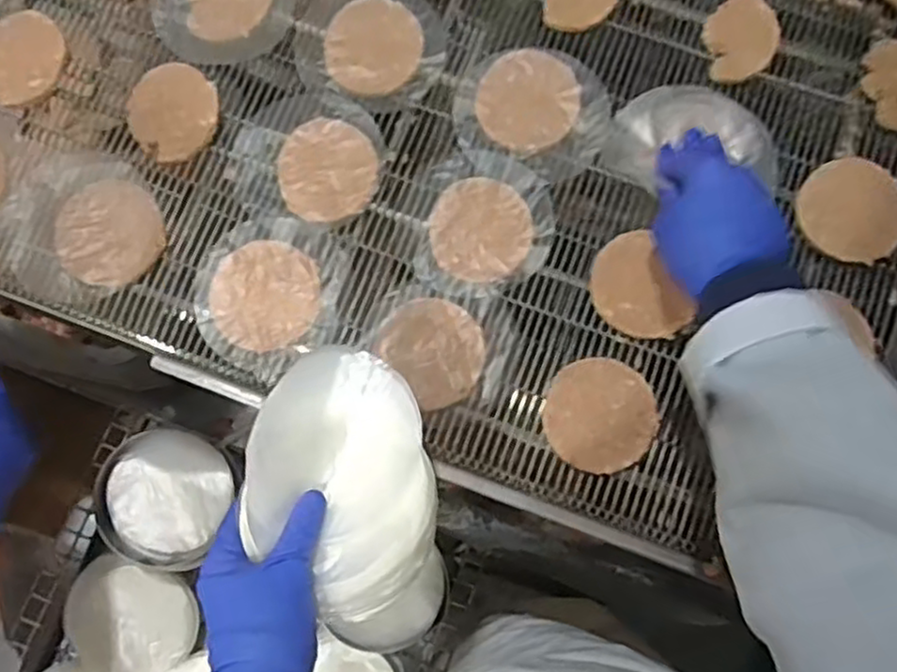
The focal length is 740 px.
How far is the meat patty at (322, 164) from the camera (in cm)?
58.9
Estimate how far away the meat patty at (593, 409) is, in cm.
55.5
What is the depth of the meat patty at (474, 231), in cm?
58.1
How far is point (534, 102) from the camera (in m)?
0.595
